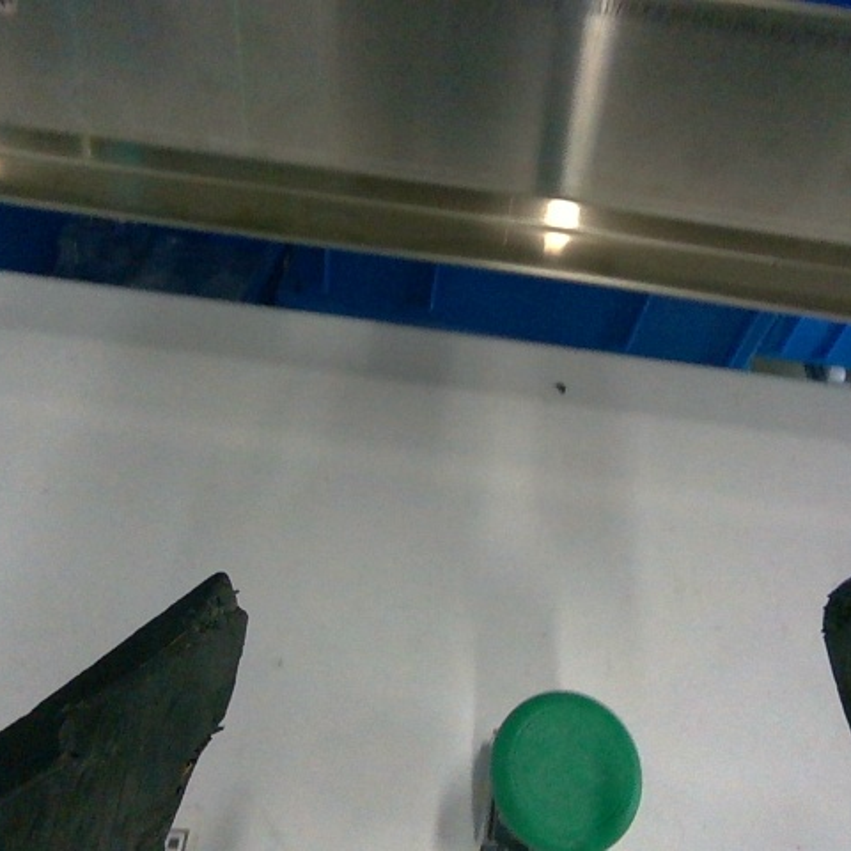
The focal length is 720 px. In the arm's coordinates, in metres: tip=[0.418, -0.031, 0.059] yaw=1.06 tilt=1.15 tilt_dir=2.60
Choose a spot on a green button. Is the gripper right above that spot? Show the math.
Green button: pixel (562, 754)
Spot straight below the gripper: (461, 800)
Error right in the image ≈ 0.018 m
Error up in the image ≈ -0.002 m
Image right, in the arm's axes = (cos(yaw), sin(yaw)) = (cos(1.06), sin(1.06)) = (0.489, 0.872)
Image up, in the arm's axes = (-sin(yaw), cos(yaw)) = (-0.872, 0.489)
Move = error right · image right + error up · image up = 0.018 · (0.489, 0.872) + (-0.002) · (-0.872, 0.489) = (0.011, 0.015) m
Goal = tip + move = (0.418, -0.031) + (0.011, 0.015) = (0.429, -0.016) m
Length of the move = √(0.011² + 0.015²) = 0.019 m
Lined up (within 0.02 m)? 0.019 < 0.02, so yes
